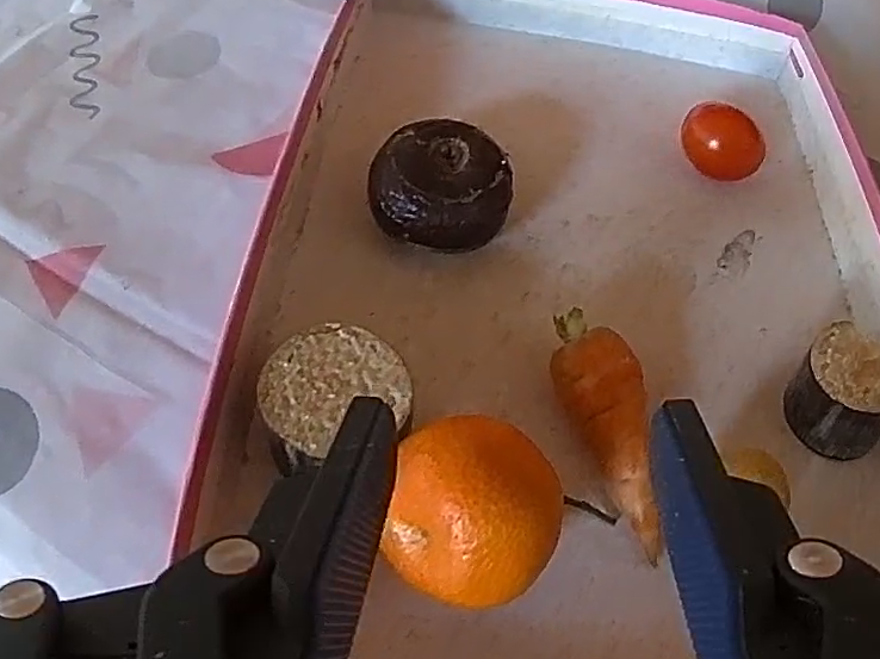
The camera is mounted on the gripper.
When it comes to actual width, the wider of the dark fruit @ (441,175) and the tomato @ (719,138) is the dark fruit.
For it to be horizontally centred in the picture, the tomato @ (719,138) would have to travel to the left.
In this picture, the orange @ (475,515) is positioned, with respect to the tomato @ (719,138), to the left.
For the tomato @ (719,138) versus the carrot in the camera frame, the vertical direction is up.
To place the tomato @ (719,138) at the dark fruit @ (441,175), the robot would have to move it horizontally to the left in the image.
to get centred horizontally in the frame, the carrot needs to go left.
